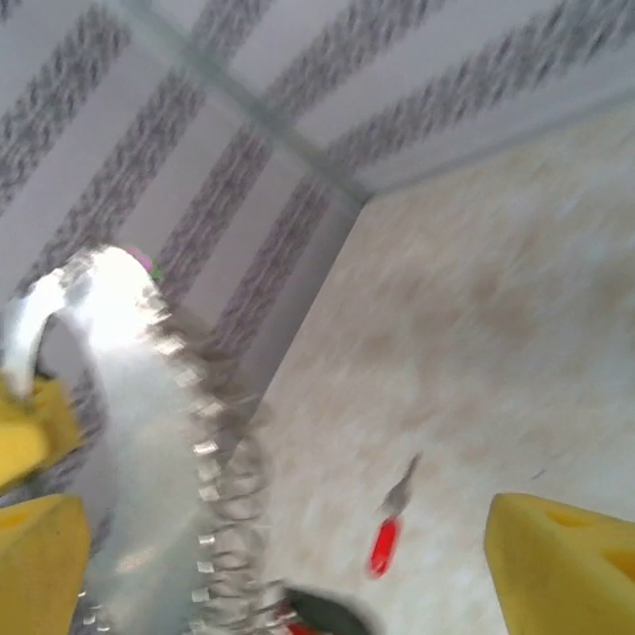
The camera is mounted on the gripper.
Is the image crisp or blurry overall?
Somewhat blurry
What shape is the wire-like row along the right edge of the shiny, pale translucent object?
Coiled, like a spiral
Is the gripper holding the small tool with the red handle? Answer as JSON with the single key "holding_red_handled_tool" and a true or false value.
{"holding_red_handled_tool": false}
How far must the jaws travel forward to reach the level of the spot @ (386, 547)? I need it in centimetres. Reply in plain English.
23.7 cm.
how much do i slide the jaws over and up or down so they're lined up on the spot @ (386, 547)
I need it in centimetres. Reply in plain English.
Slide 8.5 cm to the right and 28.2 cm down.
